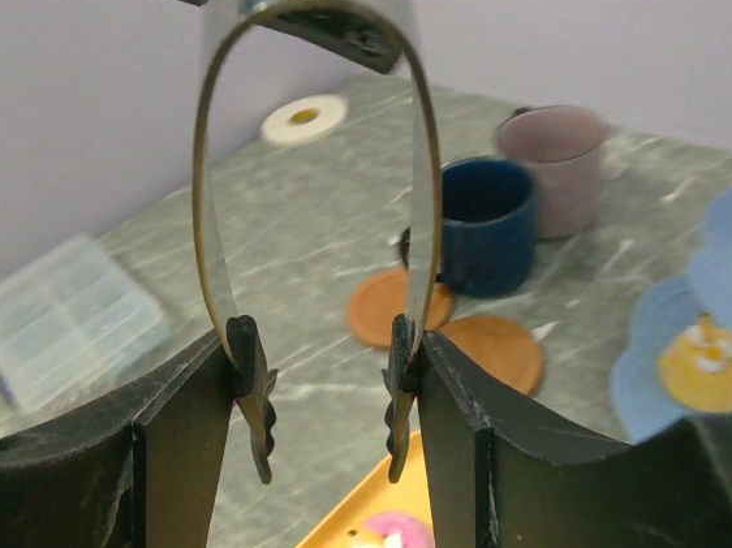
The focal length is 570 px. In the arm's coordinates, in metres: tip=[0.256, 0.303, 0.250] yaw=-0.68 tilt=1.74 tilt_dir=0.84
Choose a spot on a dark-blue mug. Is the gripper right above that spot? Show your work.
Dark-blue mug: pixel (487, 253)
Spot straight below the gripper: below the image
Offset right in the image ≈ 0.070 m
Offset up in the image ≈ 0.239 m
Image right, in the arm's axes = (cos(yaw), sin(yaw)) = (cos(-0.68), sin(-0.68)) = (0.778, -0.629)
Image up, in the arm's axes = (-sin(yaw), cos(yaw)) = (0.629, 0.778)
Move = offset right × image right + offset up × image up = 0.070 × (0.778, -0.629) + 0.239 × (0.629, 0.778) = (0.205, 0.142) m
Goal = tip + move = (0.256, 0.303) + (0.205, 0.142) = (0.461, 0.445) m
Distance to move = √(0.205² + 0.142²) = 0.249 m
Lined up (within 0.02 m)? 0.249 ≥ 0.02, so no
